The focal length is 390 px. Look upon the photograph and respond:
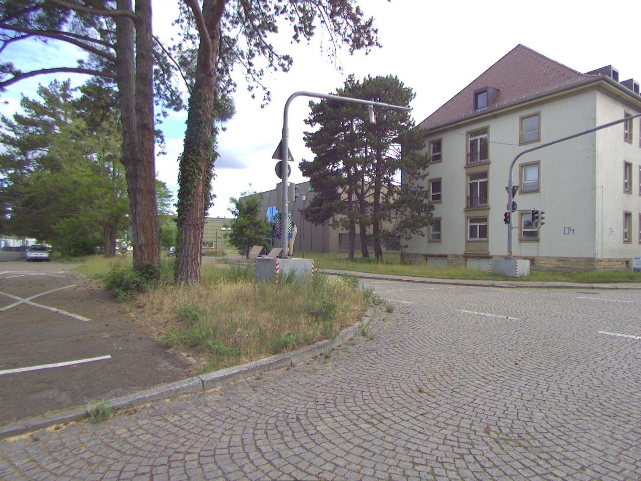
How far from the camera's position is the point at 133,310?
767 centimetres

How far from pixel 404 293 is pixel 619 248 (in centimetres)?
2489

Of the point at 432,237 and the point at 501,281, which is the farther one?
the point at 432,237

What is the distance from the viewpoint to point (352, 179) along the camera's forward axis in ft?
110

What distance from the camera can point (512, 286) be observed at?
15.6 m

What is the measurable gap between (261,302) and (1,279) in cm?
955

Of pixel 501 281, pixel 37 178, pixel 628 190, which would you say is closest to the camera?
pixel 501 281

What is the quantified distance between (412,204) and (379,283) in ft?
64.6

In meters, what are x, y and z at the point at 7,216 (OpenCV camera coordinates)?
(-28.86, -2.11, 35.16)

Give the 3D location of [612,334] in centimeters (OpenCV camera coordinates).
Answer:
(513, 159, 716)

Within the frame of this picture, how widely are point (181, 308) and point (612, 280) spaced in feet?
70.7

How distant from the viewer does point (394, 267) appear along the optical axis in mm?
23449

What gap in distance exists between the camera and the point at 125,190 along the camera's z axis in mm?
10584

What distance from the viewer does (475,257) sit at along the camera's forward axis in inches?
1322

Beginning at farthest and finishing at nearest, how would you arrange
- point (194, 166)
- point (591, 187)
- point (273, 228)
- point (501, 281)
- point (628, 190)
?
point (628, 190) → point (591, 187) → point (501, 281) → point (273, 228) → point (194, 166)

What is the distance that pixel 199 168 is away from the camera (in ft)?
33.8

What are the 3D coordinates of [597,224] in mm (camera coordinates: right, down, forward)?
(18371, -1037, 27041)

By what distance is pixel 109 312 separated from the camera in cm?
756

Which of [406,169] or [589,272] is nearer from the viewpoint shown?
[589,272]

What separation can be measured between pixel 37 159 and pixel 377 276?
41.3m

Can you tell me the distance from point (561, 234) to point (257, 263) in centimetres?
2413

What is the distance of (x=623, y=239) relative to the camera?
2961 centimetres

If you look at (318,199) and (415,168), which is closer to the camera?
(318,199)
